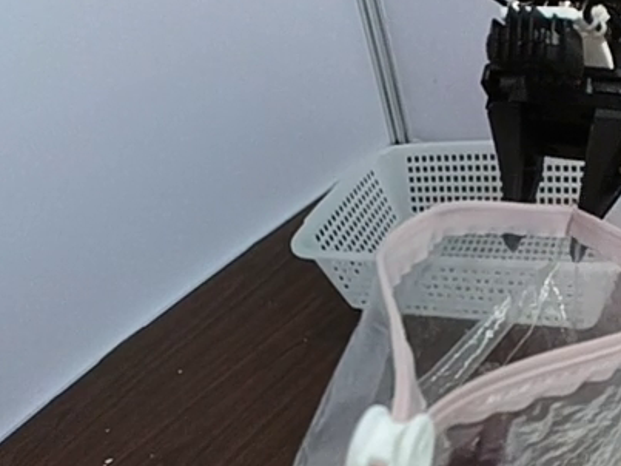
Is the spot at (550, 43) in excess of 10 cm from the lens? Yes
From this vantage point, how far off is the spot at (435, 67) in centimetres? 90.6
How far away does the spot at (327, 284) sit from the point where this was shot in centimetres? 65.2
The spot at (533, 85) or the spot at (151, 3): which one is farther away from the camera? spot at (151, 3)
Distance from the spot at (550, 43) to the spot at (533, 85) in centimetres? 6.8
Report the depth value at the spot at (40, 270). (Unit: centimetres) 60.7
